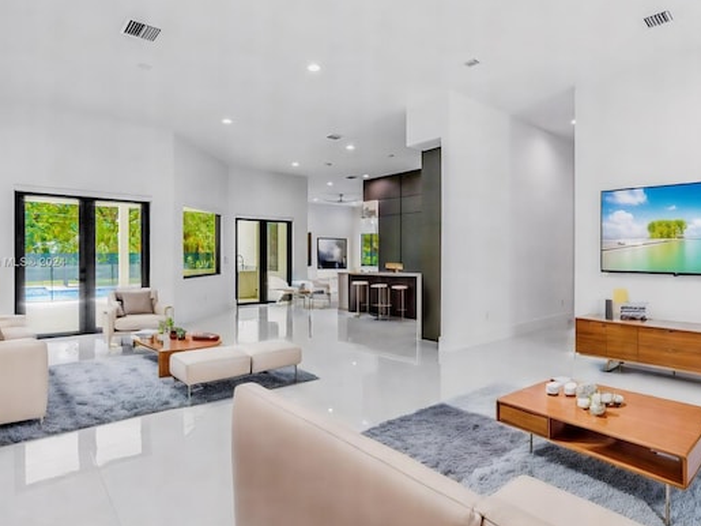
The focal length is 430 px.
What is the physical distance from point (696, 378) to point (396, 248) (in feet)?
20.6

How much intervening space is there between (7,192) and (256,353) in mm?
4590

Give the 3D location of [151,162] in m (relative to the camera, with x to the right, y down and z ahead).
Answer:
(-3.38, -1.70, 7.18)

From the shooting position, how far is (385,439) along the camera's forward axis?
3.03 meters

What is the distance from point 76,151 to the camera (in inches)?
251

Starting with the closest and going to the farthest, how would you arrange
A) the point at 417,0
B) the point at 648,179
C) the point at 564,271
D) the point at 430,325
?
the point at 417,0, the point at 648,179, the point at 430,325, the point at 564,271

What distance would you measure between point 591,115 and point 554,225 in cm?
272

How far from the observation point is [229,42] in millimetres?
4374

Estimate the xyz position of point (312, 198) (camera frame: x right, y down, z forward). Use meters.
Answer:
(-1.39, -2.32, 15.51)

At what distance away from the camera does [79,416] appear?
3289 mm

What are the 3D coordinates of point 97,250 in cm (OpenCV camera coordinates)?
(-411, -21, 679)

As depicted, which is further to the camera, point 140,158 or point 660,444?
point 140,158

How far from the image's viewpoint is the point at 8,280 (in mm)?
5753

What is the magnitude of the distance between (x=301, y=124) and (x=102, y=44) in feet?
11.0

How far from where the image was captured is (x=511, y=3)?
3840mm

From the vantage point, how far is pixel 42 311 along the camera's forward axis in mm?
6309

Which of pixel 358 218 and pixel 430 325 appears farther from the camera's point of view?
pixel 358 218

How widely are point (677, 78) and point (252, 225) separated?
8.78 meters

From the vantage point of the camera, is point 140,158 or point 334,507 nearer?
point 334,507

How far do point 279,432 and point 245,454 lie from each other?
0.27 m

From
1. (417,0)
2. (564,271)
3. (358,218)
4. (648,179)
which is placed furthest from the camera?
(358,218)

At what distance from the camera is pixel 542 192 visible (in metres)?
7.65

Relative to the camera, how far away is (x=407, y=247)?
10.1 m
